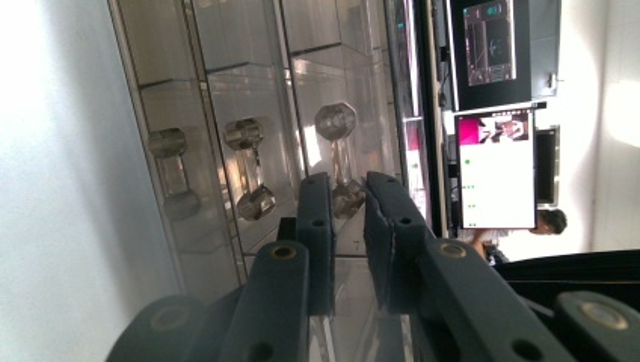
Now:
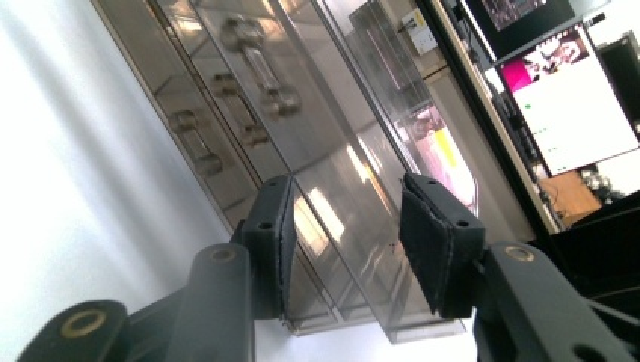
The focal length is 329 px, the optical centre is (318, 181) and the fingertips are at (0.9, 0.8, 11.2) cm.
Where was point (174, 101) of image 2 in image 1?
[164, 113]
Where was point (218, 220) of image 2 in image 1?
[169, 272]
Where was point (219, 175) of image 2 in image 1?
[191, 219]
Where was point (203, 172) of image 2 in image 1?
[171, 212]
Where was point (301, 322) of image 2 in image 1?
out of view
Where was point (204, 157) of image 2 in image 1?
[179, 194]
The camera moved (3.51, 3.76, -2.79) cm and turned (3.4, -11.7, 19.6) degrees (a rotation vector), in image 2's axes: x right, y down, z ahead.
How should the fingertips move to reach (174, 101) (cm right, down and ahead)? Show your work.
In image 1: (164, 113)
Lens distortion: small
With the camera's turn undone = (164, 113) rotated by (-3.4, 11.7, -19.6) degrees = (230, 177)
Parallax in y = 177 - 101 = 76 px
Pixels from centre = 177 - 181 = -4 px
Depth = (focal length * move down - pixels from centre * move ahead) / parallax = (329 * 3.76 - (-4) * (-2.79)) / 76 = (1237.04 - 11.16) / 76 = 1225.88 / 76 = 16.1 cm
Right of the camera = (x - centre x) * depth / focal length = (174 - 318) * 16.1 / 329 = -7.0 cm
Down from the camera = (y - centre y) * depth / focal length = (101 - 181) * 16.1 / 329 = -3.9 cm
Offset = (right, down, depth) - fingertips = (-7.0, -3.9, 16.1) - (0.9, 0.8, 11.2) = (-7.9, -4.7, 4.9) cm
Would the fingertips close on that exact spot? no
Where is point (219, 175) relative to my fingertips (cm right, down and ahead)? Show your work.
In image 1: (191, 219)
Lens distortion: small
With the camera's turn undone = (191, 219) rotated by (-3.4, 11.7, -19.6) degrees = (283, 264)
Parallax in y = 264 - 175 = 89 px
Pixels from centre = 264 - 181 = 83 px
Depth = (focal length * move down - pixels from centre * move ahead) / parallax = (329 * 3.76 - 83 * (-2.79)) / 89 = (1237.04 - (-231.57)) / 89 = 1468.61 / 89 = 16.5 cm
Right of the camera = (x - centre x) * depth / focal length = (219 - 318) * 16.5 / 329 = -5.0 cm
Down from the camera = (y - centre y) * depth / focal length = (175 - 181) * 16.5 / 329 = -0.3 cm
Offset = (right, down, depth) - fingertips = (-5.0, -0.3, 16.5) - (0.9, 0.8, 11.2) = (-5.9, -1.1, 5.3) cm
Would the fingertips close on that exact spot? no
